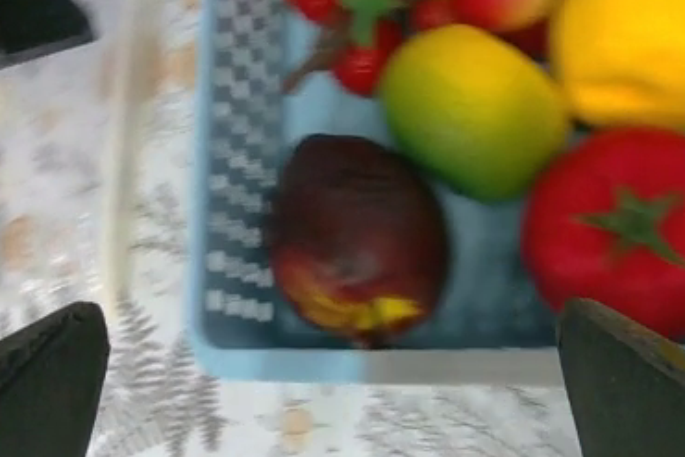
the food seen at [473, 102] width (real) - 7 centimetres.
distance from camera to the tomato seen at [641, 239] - 27 centimetres.
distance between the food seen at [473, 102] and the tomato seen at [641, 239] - 7 centimetres.
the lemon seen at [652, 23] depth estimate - 27 centimetres.
